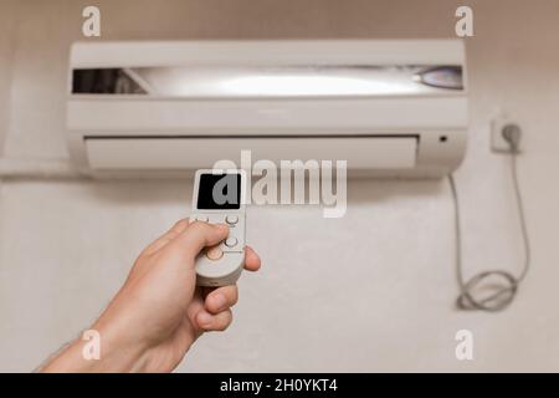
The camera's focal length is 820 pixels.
Q1. The air conditioner unit — depth? [meters] Answer in JSON.
A1. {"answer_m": 1.65}

Q2. What would a ruler say the air conditioner unit is, lengthwise? [meters] Answer in JSON.
A2. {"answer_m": 0.80}

